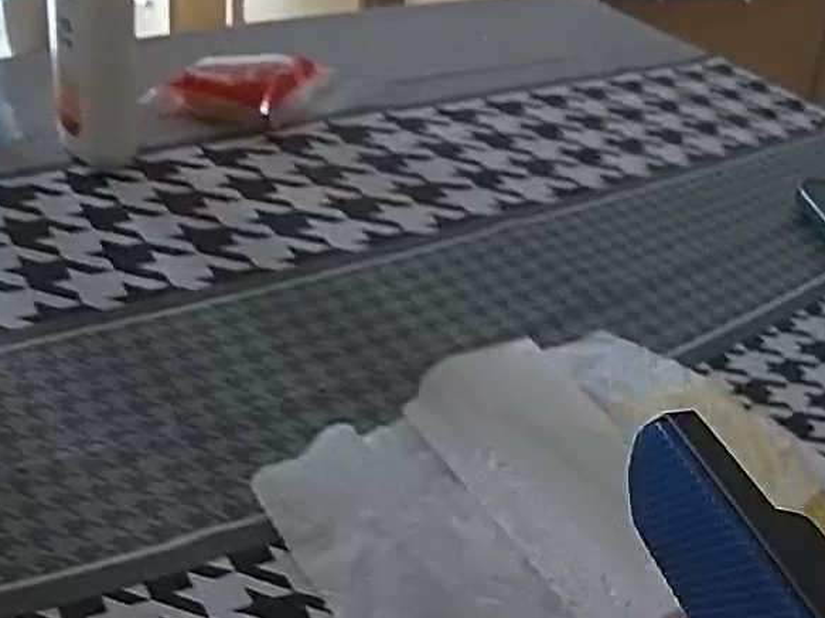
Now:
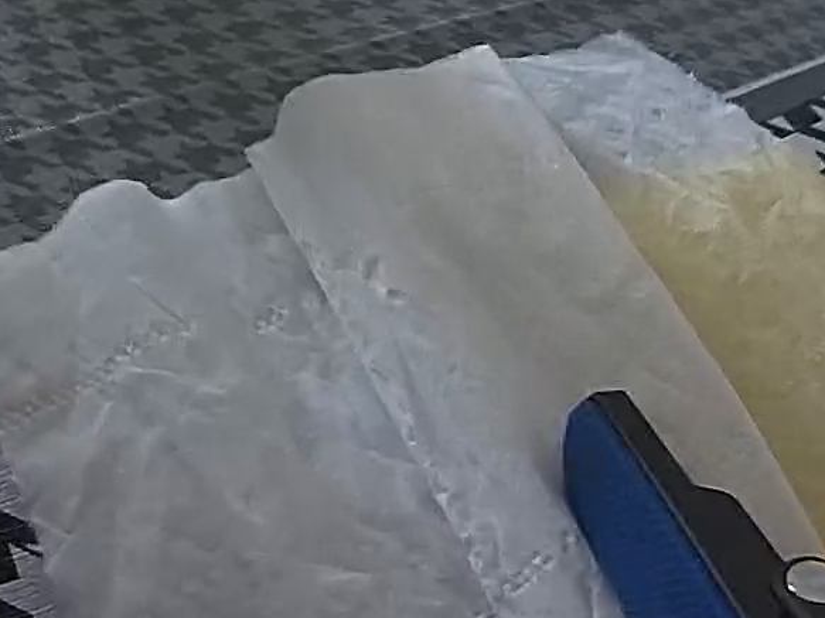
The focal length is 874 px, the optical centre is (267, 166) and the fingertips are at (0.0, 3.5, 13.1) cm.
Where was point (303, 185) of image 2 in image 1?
[440, 417]
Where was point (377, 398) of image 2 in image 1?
[492, 521]
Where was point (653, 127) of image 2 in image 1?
[624, 378]
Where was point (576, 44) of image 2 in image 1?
[575, 338]
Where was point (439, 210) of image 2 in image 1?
[520, 417]
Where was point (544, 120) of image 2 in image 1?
[566, 376]
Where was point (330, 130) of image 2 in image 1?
[451, 386]
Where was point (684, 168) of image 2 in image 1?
[643, 397]
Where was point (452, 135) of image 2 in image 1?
[519, 382]
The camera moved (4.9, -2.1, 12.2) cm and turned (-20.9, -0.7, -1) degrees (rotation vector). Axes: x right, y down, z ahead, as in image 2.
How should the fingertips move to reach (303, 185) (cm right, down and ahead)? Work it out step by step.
Same point in image 1: (440, 417)
Lens distortion: too large to triangulate
Estimated depth ~ 14.6 cm
Right of the camera = (x - centre x) * depth / focal length = (303 - 267) * 14.6 / 874 = 0.6 cm
Down from the camera = (y - centre y) * depth / focal length = (185 - 166) * 14.6 / 874 = 0.3 cm
Offset = (right, down, depth) - fingertips = (0.6, 0.3, 14.6) - (0.0, 3.5, 13.1) = (0.6, -3.2, 1.5) cm
If I closed now, would that point be between the fingertips? no
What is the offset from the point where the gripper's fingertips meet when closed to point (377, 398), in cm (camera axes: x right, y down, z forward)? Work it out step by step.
Same point in image 1: (492, 521)
Lens distortion: too large to triangulate
Estimated depth ~ 12.3 cm
Right of the camera = (x - centre x) * depth / focal length = (377 - 267) * 12.3 / 874 = 1.5 cm
Down from the camera = (y - centre y) * depth / focal length = (398 - 166) * 12.3 / 874 = 3.3 cm
Offset = (right, down, depth) - fingertips = (1.5, 3.3, 12.3) - (0.0, 3.5, 13.1) = (1.5, -0.2, -0.8) cm
If I closed now, would that point be between the fingertips? yes
